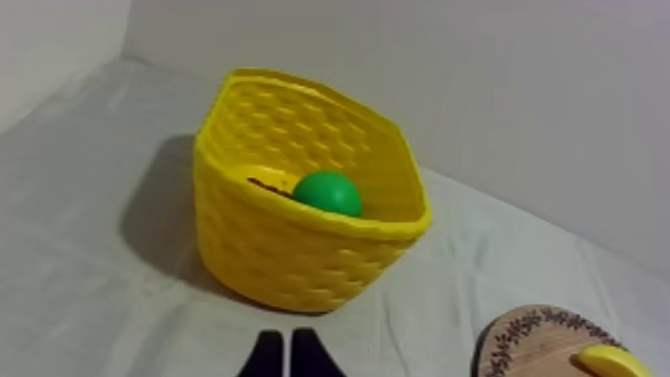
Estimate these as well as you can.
If I pad the canvas so the banana @ <609, 362> ends up centred, which side needs the extra padding, right or left?
Answer: right
To push the banana @ <609, 362> off the farther of the photo's left and right edges, which side of it do I poke, right or left?
Answer: right
